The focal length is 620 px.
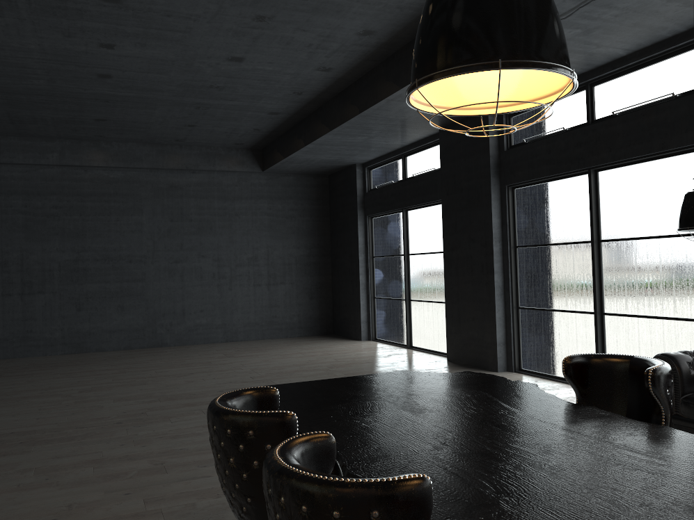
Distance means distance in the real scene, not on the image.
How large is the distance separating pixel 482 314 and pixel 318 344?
4627 millimetres

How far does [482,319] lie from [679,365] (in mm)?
4321

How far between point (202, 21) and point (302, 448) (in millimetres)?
6231

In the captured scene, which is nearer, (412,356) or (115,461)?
(115,461)

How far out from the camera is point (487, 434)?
225 cm

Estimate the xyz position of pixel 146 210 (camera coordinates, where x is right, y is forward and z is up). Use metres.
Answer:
(-4.27, 13.14, 1.05)

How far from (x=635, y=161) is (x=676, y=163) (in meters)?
0.51

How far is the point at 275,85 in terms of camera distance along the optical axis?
30.3 feet

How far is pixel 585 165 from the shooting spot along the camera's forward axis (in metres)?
7.42

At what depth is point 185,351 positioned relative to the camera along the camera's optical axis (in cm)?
1238

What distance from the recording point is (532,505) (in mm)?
1587

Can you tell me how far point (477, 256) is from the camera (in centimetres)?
924

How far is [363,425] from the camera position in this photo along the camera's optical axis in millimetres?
2440

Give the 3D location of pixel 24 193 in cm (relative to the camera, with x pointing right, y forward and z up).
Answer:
(-639, 1225, 132)

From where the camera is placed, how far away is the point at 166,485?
4539mm

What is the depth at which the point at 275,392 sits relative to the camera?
2393mm

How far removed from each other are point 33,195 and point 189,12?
747cm

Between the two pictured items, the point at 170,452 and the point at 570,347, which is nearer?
the point at 170,452

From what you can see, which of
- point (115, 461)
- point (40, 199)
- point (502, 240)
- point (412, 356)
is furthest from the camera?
point (40, 199)

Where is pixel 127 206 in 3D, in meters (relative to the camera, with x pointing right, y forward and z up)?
(-4.62, 13.00, 1.14)

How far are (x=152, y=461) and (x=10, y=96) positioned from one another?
6.90 m

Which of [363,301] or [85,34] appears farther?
[363,301]

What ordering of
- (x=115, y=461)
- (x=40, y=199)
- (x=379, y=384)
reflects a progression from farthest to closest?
(x=40, y=199), (x=115, y=461), (x=379, y=384)
